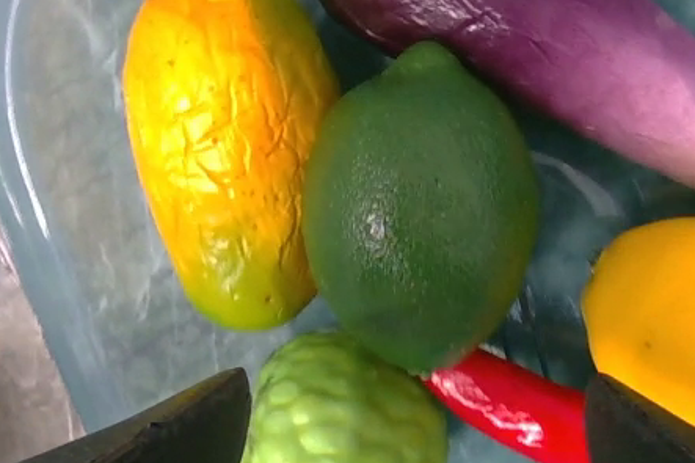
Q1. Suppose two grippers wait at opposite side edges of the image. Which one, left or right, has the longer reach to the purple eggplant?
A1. left

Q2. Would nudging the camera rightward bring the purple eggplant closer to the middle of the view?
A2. yes

